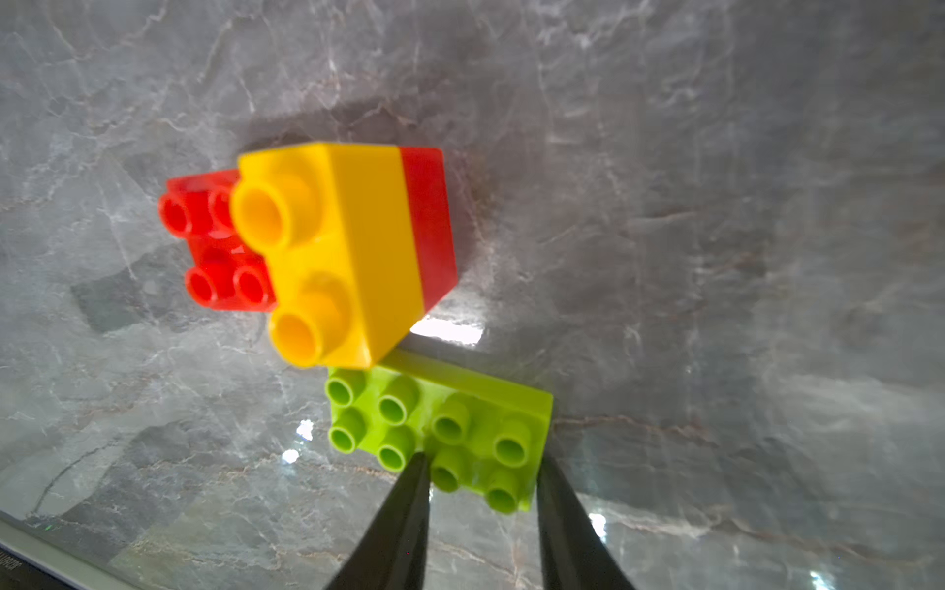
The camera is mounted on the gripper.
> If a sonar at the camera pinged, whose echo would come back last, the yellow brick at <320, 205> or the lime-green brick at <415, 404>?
The lime-green brick.
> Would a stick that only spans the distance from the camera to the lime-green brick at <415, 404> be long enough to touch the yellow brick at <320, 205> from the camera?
Yes.
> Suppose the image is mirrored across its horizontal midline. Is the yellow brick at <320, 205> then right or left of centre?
Left.
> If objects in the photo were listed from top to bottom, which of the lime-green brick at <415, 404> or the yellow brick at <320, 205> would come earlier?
The yellow brick.
